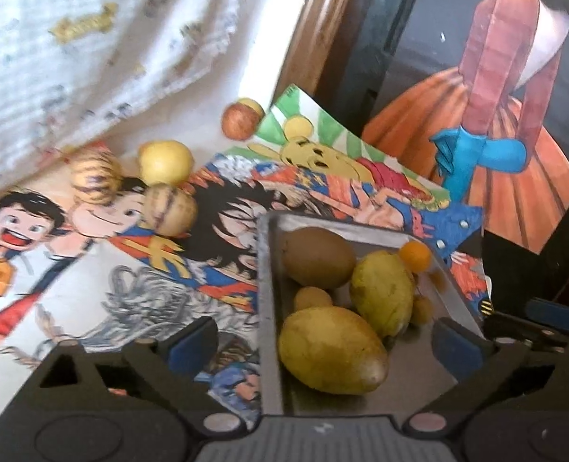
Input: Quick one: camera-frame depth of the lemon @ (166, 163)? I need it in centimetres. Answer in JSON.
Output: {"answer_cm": 34.4}
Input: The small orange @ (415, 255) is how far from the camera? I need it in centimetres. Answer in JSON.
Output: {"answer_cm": 34.6}
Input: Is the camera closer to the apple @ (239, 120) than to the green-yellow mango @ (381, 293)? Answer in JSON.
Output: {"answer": false}
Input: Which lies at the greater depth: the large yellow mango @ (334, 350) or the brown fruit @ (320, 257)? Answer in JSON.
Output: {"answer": "brown fruit"}
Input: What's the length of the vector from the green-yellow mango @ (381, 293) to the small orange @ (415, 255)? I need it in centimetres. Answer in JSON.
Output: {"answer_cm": 11.3}
